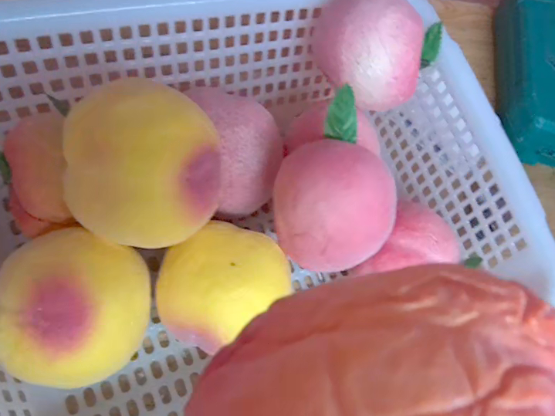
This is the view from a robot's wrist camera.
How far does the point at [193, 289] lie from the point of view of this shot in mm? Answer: 302 millimeters
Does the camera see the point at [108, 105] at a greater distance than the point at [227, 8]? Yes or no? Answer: No
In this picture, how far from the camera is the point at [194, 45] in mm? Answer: 369 millimeters
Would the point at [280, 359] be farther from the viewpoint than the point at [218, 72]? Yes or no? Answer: No
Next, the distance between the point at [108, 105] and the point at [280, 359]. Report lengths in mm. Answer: 227 millimeters
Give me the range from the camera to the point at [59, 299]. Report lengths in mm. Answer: 279 millimeters
